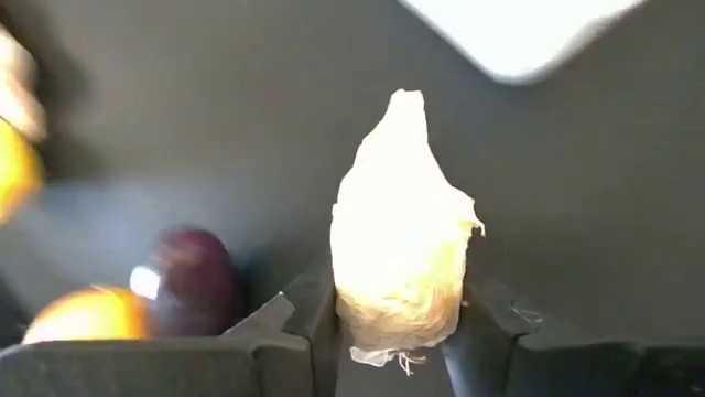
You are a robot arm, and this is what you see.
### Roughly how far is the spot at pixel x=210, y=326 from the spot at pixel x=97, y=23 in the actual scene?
19.7 cm

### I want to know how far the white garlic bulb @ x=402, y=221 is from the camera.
7.9 cm

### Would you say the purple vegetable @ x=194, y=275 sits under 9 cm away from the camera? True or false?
false

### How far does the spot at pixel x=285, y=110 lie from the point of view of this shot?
18.5 cm

